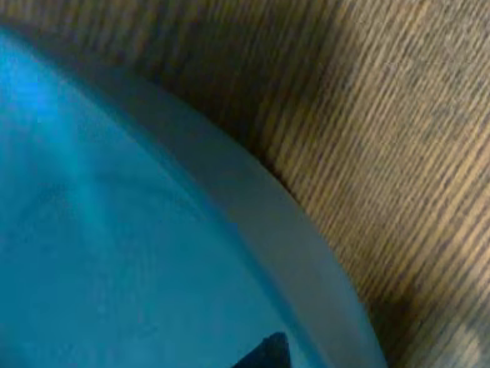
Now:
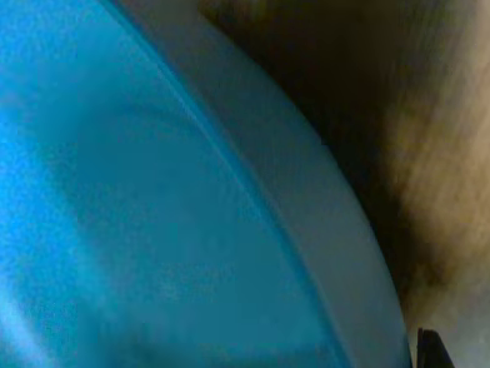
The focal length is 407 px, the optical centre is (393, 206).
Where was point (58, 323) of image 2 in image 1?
out of view
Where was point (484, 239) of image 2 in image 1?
out of view
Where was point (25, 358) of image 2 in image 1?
out of view
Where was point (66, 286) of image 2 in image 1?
out of view
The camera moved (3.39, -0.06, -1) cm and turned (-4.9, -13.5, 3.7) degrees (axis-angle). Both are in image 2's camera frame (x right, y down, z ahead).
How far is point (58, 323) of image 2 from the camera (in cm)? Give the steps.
Same point in image 1: out of view, so can't triangulate
Depth by eye ≈ 16.1 cm
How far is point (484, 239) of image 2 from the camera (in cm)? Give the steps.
Same point in image 1: out of view, so can't triangulate
Depth by eye ≈ 9.4 cm
